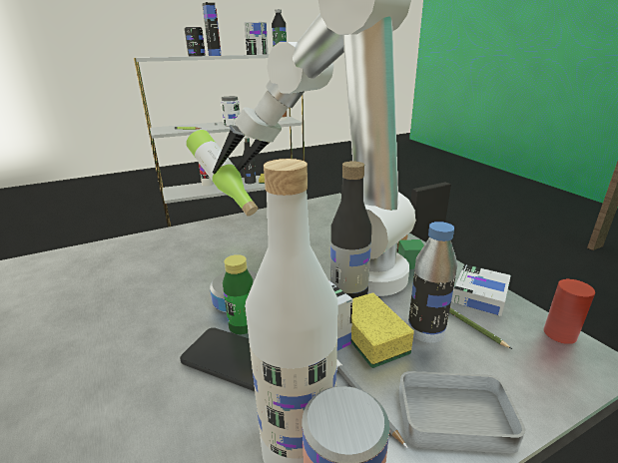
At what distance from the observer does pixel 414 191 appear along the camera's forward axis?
197.9 cm

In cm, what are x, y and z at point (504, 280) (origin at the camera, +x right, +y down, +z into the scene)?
(31.8, 8.1, 61.3)

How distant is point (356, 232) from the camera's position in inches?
20.66

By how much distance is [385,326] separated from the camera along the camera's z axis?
49.7cm

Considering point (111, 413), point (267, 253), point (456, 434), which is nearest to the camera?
point (267, 253)

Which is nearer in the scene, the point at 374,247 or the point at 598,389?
the point at 598,389

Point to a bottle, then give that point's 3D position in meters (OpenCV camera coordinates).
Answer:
(290, 320), at (-0.014, 0.066, 0.275)

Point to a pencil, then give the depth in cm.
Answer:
(478, 328), 54.2 cm

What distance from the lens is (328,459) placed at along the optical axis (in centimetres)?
25.8

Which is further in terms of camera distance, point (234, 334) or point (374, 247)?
point (374, 247)

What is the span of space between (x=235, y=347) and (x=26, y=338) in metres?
0.315

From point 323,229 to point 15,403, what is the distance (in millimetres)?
609

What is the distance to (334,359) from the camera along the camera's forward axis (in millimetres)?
318

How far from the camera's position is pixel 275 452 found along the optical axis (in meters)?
0.343

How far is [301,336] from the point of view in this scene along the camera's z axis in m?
0.278

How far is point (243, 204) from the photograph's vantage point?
0.807 meters

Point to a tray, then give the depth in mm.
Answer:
(459, 412), 421 mm

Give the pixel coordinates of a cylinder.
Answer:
[568,310]

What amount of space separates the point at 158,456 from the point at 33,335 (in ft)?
1.032

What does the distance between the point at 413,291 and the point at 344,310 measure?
102mm

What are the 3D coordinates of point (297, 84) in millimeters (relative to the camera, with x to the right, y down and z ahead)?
(-22, -270, 692)
